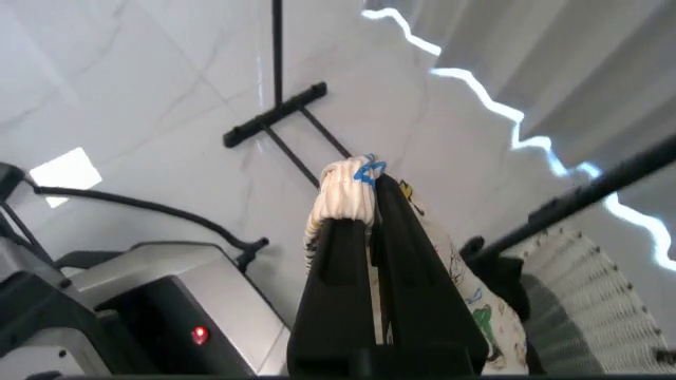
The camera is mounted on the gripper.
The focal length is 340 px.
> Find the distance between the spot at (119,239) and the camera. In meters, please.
Roughly 0.875 m.
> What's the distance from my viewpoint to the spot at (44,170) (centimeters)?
92.5 cm or so.
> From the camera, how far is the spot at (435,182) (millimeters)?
Approximately 1100 mm.
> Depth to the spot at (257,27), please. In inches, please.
I'd say 50.3 in.
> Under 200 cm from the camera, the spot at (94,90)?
Yes
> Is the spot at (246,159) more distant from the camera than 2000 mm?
No
